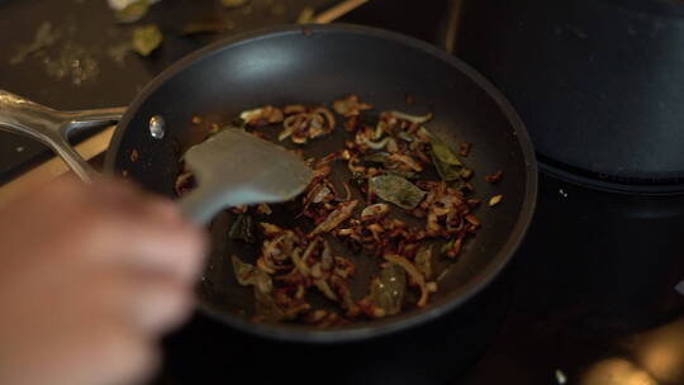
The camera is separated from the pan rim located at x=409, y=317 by 59.3 centimetres.
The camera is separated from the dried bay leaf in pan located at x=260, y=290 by 68.1 centimetres.
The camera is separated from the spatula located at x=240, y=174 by 65.3 centimetres.
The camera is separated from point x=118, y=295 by 48.1 centimetres.
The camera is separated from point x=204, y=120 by 79.7 centimetres.
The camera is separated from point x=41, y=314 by 48.2 centimetres.
